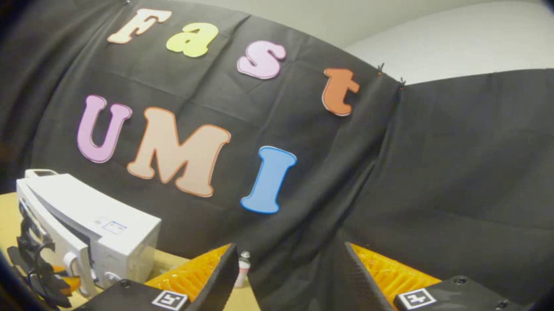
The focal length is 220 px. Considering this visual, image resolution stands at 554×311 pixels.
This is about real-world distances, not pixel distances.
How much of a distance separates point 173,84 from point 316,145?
72.0 centimetres

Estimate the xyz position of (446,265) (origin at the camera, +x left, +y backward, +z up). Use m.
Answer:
(-0.528, -0.423, -0.401)

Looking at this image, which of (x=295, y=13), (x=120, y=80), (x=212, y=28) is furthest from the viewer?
(x=295, y=13)

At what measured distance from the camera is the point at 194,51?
2.682 ft

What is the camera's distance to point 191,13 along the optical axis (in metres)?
0.80

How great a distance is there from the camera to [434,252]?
49.1 centimetres

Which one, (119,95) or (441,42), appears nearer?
(119,95)

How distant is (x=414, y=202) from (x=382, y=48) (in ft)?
4.88

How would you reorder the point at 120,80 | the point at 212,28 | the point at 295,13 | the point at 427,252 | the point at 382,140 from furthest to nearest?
the point at 295,13 > the point at 382,140 > the point at 212,28 > the point at 120,80 > the point at 427,252

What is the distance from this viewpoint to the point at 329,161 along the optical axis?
96.6cm

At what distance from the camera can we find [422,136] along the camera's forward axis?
0.79 m

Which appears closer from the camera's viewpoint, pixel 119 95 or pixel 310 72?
pixel 119 95

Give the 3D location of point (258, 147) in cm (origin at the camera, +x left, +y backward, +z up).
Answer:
(7.7, -88.8, 3.9)

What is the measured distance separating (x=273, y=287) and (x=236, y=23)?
1.56 m

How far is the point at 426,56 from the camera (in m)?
0.95

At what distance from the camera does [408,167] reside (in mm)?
792

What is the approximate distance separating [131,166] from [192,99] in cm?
41.0

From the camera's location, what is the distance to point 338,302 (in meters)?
0.73

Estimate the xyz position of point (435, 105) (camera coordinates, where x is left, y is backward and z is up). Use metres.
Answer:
(-0.746, -0.775, 0.276)

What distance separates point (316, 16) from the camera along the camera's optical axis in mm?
1589

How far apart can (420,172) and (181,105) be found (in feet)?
3.39

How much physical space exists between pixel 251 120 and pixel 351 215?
0.69 meters

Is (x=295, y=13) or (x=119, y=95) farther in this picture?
(x=295, y=13)
